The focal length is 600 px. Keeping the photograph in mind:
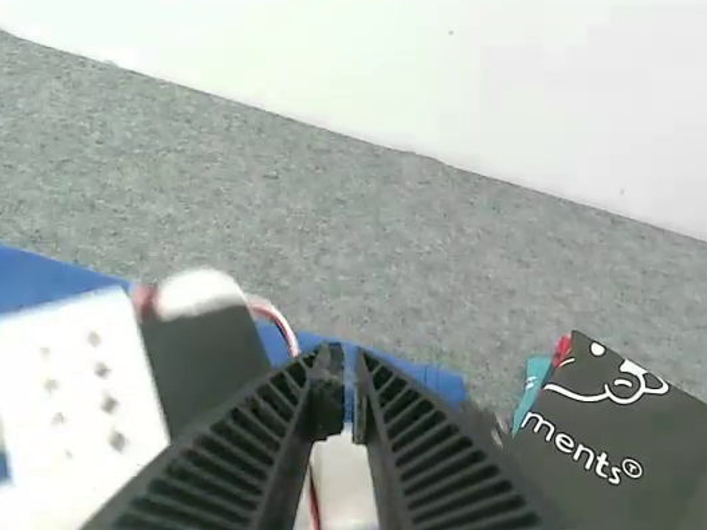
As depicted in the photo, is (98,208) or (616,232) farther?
(616,232)

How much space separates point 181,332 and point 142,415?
0.022 metres

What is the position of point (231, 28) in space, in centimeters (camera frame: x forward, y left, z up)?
(53.8, 10.7, 20.7)

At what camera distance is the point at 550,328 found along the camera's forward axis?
0.500 meters

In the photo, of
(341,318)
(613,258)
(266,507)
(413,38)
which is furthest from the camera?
(613,258)

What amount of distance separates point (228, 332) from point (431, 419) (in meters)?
0.064

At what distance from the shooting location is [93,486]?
128 millimetres

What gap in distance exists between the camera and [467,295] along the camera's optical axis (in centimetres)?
49.9

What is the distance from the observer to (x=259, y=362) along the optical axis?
147 millimetres

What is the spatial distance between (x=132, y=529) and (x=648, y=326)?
537mm

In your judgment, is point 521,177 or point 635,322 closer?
point 635,322

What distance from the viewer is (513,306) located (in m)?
0.506

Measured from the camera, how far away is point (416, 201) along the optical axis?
560 mm

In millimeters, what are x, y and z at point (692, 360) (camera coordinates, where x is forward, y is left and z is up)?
(518, -298, -84)

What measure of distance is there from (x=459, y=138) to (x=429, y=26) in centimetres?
11.9

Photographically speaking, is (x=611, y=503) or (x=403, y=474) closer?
(x=403, y=474)

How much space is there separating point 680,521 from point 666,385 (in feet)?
0.317

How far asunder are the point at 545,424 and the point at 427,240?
0.667 feet

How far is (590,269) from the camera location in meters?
0.562

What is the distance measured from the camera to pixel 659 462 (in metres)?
0.371

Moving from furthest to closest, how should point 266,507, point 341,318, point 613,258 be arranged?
point 613,258, point 341,318, point 266,507

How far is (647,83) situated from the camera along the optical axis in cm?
52.5

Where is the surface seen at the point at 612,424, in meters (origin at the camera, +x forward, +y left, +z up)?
(0.386, -0.168, -0.104)
